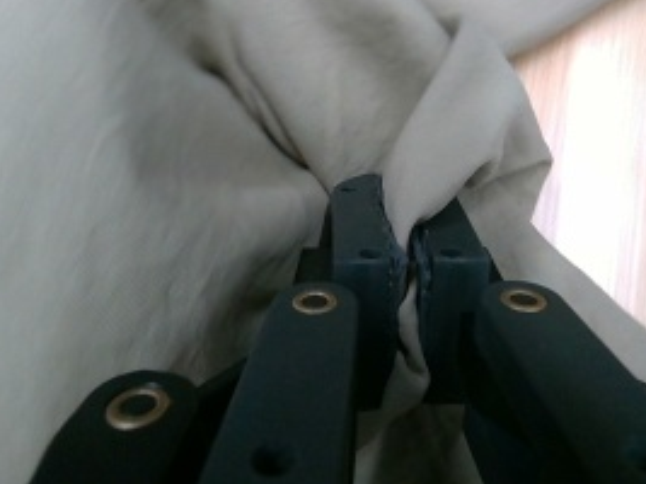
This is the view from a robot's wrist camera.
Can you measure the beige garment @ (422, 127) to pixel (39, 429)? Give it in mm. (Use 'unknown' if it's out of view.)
100
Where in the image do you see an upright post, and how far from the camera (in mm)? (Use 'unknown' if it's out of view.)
unknown
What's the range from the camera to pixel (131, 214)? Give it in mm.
116
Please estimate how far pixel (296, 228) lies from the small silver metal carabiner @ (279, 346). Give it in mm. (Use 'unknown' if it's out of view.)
unknown
